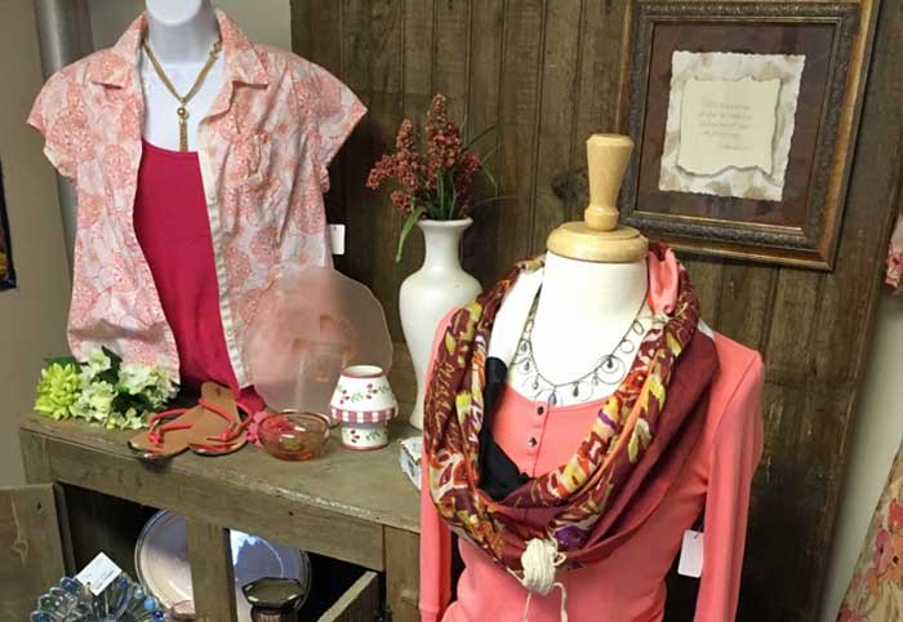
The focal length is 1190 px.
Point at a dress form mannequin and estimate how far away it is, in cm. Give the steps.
Pixel: (591, 287)
Edge pixels: (565, 403), (622, 137)
Apparent size = √((622 - 565)² + (403 - 137)²) = 272 px
Physical size ≈ 32.8 cm
Depth = focal length · physical size / apparent size = 1190 · 32.8 / 272 = 143.5 cm
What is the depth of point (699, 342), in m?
1.396
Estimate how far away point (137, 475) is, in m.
1.886
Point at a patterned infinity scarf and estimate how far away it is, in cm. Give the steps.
Pixel: (597, 460)
Edge pixels: (432, 491), (714, 372)
Apparent size = √((714 - 432)² + (491 - 372)²) = 306 px
Physical size ≈ 35.6 cm
Depth = focal length · physical size / apparent size = 1190 · 35.6 / 306 = 138.4 cm
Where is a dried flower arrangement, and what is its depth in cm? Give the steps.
Pixel: (431, 170)
Edge pixels: (400, 260), (444, 96)
Apparent size = √((444 - 400)² + (260 - 96)²) = 170 px
Physical size ≈ 26.1 cm
Depth = focal length · physical size / apparent size = 1190 · 26.1 / 170 = 182.7 cm
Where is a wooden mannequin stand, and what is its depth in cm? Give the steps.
Pixel: (601, 209)
Edge pixels: (595, 261), (612, 134)
Apparent size = √((612 - 595)² + (261 - 134)²) = 128 px
Physical size ≈ 15.1 cm
Depth = focal length · physical size / apparent size = 1190 · 15.1 / 128 = 140.4 cm
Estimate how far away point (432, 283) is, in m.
1.841
